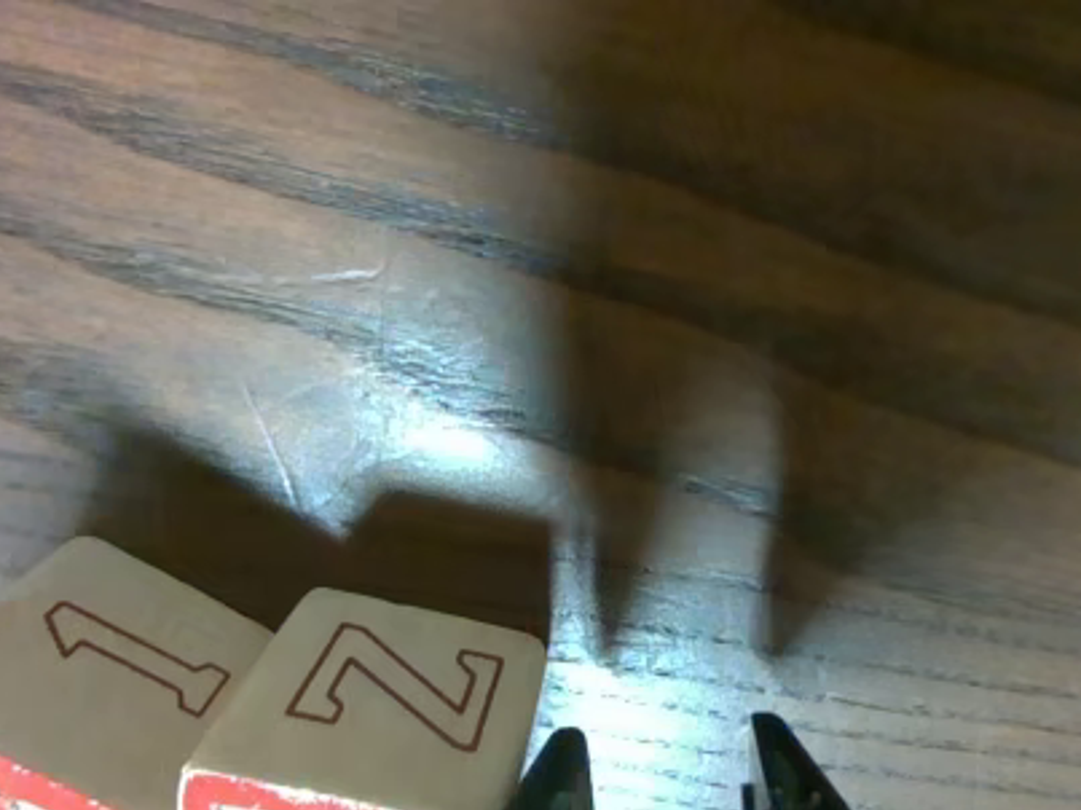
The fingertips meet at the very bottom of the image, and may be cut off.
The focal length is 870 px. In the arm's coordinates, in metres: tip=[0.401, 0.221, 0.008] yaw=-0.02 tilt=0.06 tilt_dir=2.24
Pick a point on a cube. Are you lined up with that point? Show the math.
Cube: at (12, 779)
Spot straight below the gripper: (650, 710)
Offset right in the picture ≈ -0.061 m
Offset up in the picture ≈ 0.010 m, ignoring height (the point only appears below the landing spot because of the viewpoint)
Picture right, in the arm's axes = (cos(yaw), sin(yaw)) = (cos(-0.02), sin(-0.02)) = (1.000, -0.020)
Picture up, in the arm's axes = (-sin(yaw), cos(yaw)) = (0.020, 1.000)
Move = offset right * picture right + offset up * picture up = -0.061 * (1.000, -0.020) + 0.010 * (0.020, 1.000) = (-0.061, 0.011) m
Target = tip + move = (0.401, 0.221) + (-0.061, 0.011) = (0.340, 0.232) m
Length of the move = sqrt((-0.061)^2 + 0.011^2) = 0.062 m
Lined up (within 0.02 m)? 0.062 >= 0.02, so no
